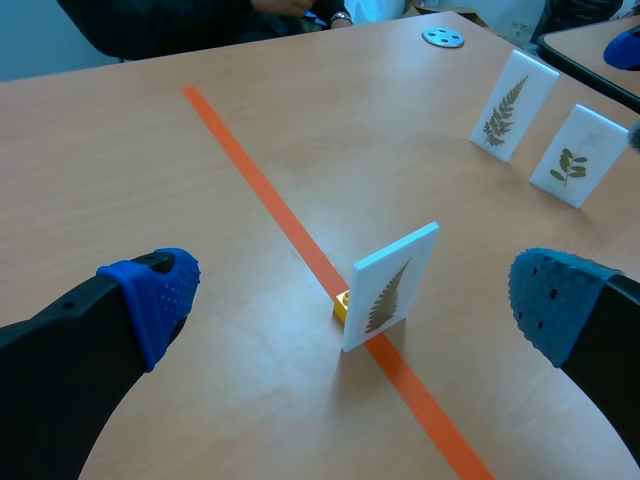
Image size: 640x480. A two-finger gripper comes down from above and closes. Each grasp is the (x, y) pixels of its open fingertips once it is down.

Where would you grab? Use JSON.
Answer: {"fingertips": [[341, 304], [436, 252]]}

